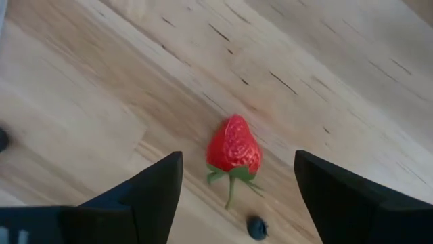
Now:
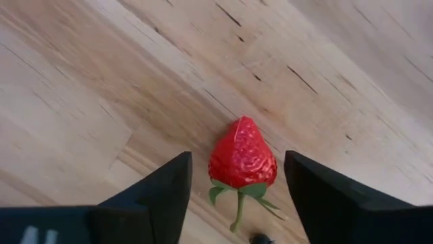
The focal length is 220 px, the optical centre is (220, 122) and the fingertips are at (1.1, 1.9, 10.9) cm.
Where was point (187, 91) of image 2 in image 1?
[189, 94]
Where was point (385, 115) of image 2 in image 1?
[357, 111]
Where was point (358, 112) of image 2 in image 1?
[334, 109]
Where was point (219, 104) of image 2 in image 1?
[215, 104]
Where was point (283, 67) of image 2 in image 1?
[266, 72]
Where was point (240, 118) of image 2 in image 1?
[231, 115]
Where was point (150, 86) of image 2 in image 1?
[160, 92]
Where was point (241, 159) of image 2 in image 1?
[229, 148]
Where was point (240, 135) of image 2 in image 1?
[230, 129]
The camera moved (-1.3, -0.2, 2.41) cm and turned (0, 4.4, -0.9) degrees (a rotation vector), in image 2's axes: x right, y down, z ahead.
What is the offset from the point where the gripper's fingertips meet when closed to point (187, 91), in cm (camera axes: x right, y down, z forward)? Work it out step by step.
Match in image 1: (189, 94)
Lens distortion: small
Corrected for the turn = (189, 94) rotated by (0, -4.4, 0.9) degrees = (172, 93)
Parallax in x = 172 - 187 = -15 px
Pixels from centre = 172 - 220 = -48 px
Depth = (focal length · move right - pixels from centre · move ahead) / parallax = (220 · (-1.3) - (-48) · 2.41) / (-15) = (-286 - (-115.68)) / (-15) = -170.32 / (-15) = 11.4 cm
Right of the camera = (x - centre x) · depth / focal length = (187 - 220) · 11.4 / 220 = -1.7 cm
Down from the camera = (y - centre y) · depth / focal length = (91 - 122) · 11.4 / 220 = -1.6 cm
Offset = (right, down, depth) - fingertips = (-1.7, -1.6, 11.4) - (1.1, 1.9, 10.9) = (-2.8, -3.5, 0.5) cm
Would the fingertips close on that exact spot? no
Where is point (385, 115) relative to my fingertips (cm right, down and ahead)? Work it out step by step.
Match in image 1: (357, 111)
Lens distortion: small
Corrected for the turn = (357, 111) rotated by (0, -4.4, 0.9) degrees = (335, 113)
Parallax in x = 335 - 385 = -50 px
Pixels from centre = 335 - 220 = 115 px
Depth = (focal length · move right - pixels from centre · move ahead) / parallax = (220 · (-1.3) - 115 · 2.41) / (-50) = (-286 - 277.15) / (-50) = -563.15 / (-50) = 11.3 cm
Right of the camera = (x - centre x) · depth / focal length = (385 - 220) · 11.3 / 220 = 8.5 cm
Down from the camera = (y - centre y) · depth / focal length = (115 - 122) · 11.3 / 220 = -0.4 cm
Offset = (right, down, depth) - fingertips = (8.5, -0.4, 11.3) - (1.1, 1.9, 10.9) = (7.4, -2.3, 0.4) cm
Would the fingertips close on that exact spot? no
